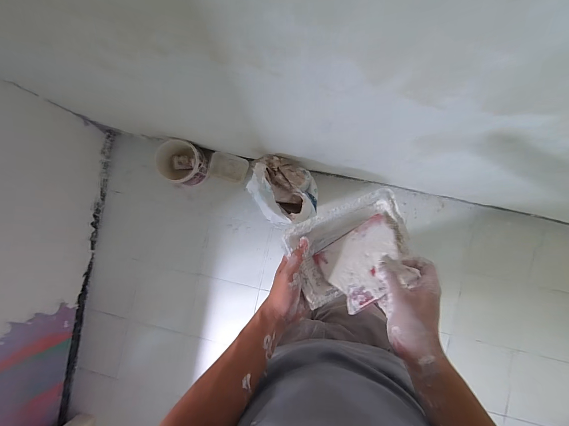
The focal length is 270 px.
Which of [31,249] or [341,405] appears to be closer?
[341,405]

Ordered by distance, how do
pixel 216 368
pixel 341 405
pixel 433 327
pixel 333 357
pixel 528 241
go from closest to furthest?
pixel 341 405, pixel 433 327, pixel 216 368, pixel 333 357, pixel 528 241

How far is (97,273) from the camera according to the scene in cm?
130.5

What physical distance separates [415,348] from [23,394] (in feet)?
4.687

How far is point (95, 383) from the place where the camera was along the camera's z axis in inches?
51.54

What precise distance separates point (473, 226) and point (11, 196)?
1.861m

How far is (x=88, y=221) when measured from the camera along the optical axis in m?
1.265

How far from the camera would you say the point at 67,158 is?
1.135m

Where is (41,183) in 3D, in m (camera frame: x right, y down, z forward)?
(-0.946, -0.117, 1.057)

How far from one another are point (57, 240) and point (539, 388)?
2265mm

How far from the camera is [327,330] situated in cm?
49.3

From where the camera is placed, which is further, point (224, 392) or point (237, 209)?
point (237, 209)

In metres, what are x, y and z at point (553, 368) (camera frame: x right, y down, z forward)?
(1.228, 0.710, 1.233)

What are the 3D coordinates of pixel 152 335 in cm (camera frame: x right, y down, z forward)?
(-64.0, 59.9, 132.1)

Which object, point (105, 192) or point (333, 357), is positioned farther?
point (105, 192)

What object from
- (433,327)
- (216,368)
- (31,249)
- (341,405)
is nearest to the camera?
(341,405)

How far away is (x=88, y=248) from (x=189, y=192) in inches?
21.55

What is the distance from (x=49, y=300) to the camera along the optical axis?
1.108 metres

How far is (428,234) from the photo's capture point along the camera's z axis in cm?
128.3

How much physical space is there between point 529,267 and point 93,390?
2146 mm

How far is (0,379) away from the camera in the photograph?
0.943 metres

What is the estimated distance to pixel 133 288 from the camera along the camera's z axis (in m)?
1.306

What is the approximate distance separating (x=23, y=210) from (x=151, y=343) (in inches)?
30.91
